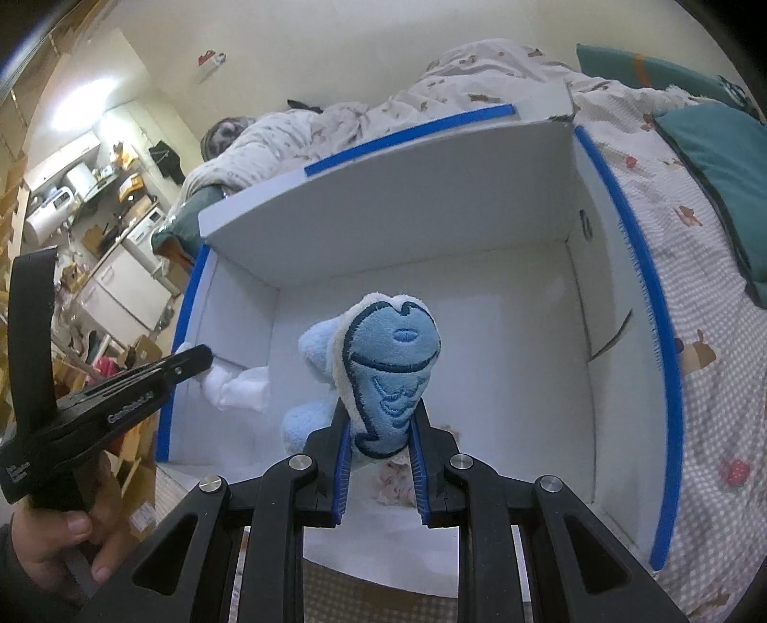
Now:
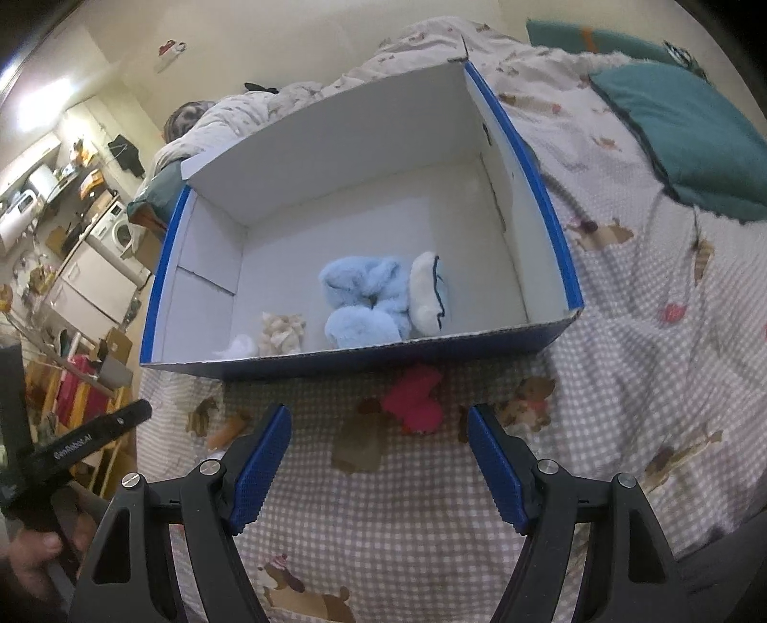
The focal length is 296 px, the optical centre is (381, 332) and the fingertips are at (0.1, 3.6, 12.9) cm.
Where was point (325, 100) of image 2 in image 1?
[387, 149]
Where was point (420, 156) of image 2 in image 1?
[495, 236]
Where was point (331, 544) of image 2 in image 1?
out of view
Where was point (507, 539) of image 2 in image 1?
out of view
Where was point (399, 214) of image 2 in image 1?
[469, 316]
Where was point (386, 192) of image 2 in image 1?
[451, 279]
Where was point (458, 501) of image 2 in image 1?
out of view
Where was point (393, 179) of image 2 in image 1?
[460, 261]
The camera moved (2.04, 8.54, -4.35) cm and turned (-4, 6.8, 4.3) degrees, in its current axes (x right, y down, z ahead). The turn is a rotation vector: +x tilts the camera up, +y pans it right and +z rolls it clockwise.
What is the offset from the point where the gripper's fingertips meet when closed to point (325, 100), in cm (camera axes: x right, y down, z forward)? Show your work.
Match in image 1: (387, 149)
Lens distortion: too large to triangulate
Depth by eye ≈ 20.3 cm
Right of the camera ≈ -5.1 cm
Down from the camera ≈ -21.0 cm
From the fingertips = (right, down, depth) - fingertips = (-5.1, -21.0, 20.3) - (0.1, 3.6, 12.9) = (-5.2, -24.6, 7.4) cm
Would the fingertips close on that exact spot? no
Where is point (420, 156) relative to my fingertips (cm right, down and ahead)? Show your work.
Match in image 1: (495, 236)
Lens distortion: too large to triangulate
Depth by eye ≈ 27.3 cm
Right of the camera ≈ 4.1 cm
Down from the camera ≈ -18.8 cm
From the fingertips = (right, down, depth) - fingertips = (4.1, -18.8, 27.3) - (0.1, 3.6, 12.9) = (4.0, -22.4, 14.4) cm
Would the fingertips close on that exact spot? no
